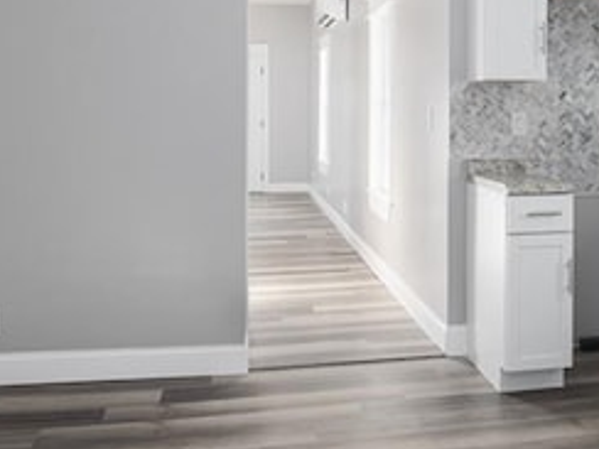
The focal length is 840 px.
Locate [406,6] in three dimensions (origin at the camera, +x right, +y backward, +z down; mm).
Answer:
(650, -4987, -1335)

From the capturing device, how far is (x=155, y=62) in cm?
383

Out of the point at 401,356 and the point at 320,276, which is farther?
the point at 320,276

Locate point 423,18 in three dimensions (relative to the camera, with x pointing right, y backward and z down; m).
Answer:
(0.68, -4.49, -1.14)

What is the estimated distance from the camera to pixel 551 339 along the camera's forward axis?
3527mm

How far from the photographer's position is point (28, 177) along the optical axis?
387 centimetres

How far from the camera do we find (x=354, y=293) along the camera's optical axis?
18.4 feet

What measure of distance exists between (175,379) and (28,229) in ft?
2.99

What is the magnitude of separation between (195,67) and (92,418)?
1.51m

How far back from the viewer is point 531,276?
3494mm

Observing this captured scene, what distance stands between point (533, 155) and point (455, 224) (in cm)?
53

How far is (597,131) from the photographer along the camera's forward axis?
160 inches

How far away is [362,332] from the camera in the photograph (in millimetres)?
4622

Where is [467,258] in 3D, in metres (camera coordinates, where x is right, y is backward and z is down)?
(0.82, -4.05, 0.17)

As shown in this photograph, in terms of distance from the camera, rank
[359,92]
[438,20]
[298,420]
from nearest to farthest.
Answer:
1. [298,420]
2. [438,20]
3. [359,92]

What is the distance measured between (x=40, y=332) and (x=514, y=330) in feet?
6.71

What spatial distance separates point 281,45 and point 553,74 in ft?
27.1

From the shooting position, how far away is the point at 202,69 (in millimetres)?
3851

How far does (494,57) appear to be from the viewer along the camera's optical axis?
12.0ft

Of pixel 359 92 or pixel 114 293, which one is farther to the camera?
pixel 359 92

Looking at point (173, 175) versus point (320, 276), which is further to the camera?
point (320, 276)

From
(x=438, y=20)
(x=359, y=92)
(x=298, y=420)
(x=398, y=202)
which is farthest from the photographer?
(x=359, y=92)

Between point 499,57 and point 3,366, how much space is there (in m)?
2.54
